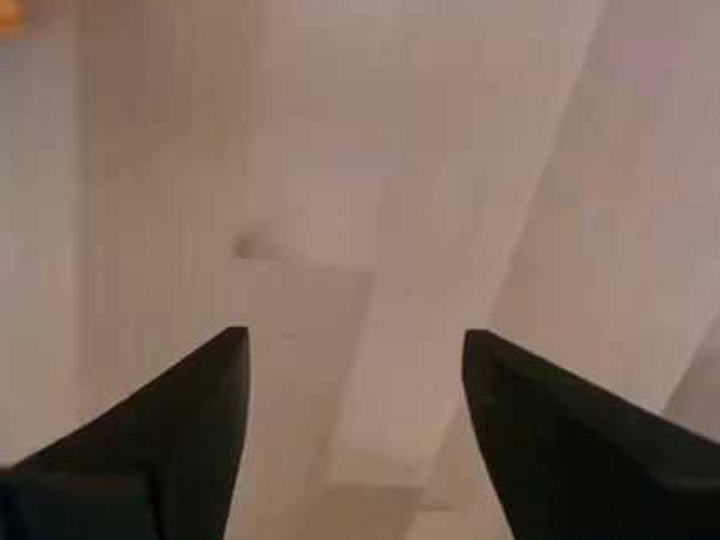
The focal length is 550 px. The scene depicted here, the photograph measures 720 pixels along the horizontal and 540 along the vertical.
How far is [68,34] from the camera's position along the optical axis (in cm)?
13.0

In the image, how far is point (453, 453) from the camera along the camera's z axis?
0.742 feet

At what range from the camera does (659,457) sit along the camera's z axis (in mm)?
65

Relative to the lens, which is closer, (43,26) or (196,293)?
(43,26)

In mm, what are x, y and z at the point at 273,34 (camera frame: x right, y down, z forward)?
(-23, -61, 141)

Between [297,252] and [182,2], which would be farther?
[297,252]

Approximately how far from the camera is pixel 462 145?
16.7 cm

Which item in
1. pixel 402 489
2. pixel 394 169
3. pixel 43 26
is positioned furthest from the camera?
pixel 402 489

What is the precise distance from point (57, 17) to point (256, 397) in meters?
0.131

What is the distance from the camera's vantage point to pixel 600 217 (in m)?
0.189

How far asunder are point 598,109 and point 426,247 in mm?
65

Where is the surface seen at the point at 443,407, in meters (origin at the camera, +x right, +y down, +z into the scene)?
(0.031, 0.052, 0.214)

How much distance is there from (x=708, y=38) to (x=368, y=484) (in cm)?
19.1

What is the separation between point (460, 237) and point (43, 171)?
125 millimetres

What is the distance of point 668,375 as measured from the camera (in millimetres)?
231

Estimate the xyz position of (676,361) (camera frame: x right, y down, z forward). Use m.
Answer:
(0.124, 0.036, 0.228)

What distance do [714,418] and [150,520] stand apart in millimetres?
260

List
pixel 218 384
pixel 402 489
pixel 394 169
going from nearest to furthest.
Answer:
pixel 218 384, pixel 394 169, pixel 402 489

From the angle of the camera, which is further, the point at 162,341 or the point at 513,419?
the point at 162,341

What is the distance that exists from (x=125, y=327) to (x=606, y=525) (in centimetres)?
14.5

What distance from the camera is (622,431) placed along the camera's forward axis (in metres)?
0.071

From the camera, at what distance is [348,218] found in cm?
16.9

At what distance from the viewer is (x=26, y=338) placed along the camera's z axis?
164mm
